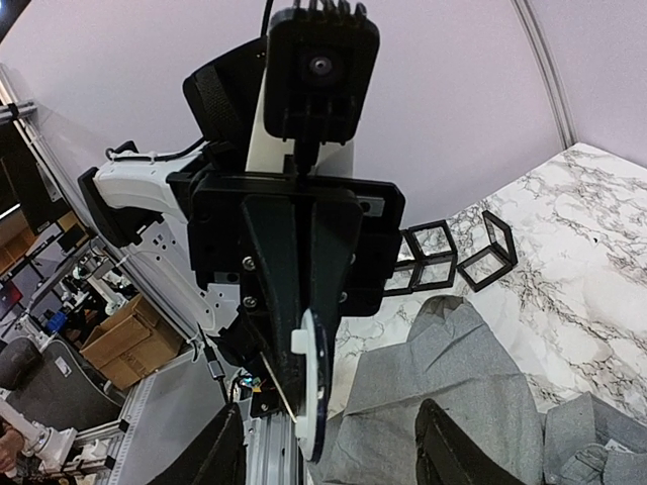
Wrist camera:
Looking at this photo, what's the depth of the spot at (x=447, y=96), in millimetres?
595

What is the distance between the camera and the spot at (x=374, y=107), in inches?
23.4

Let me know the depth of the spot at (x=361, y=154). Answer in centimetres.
63.7

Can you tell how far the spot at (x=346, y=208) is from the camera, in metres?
0.135

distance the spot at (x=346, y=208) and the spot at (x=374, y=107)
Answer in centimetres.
52.2

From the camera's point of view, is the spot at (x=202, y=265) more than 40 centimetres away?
No.

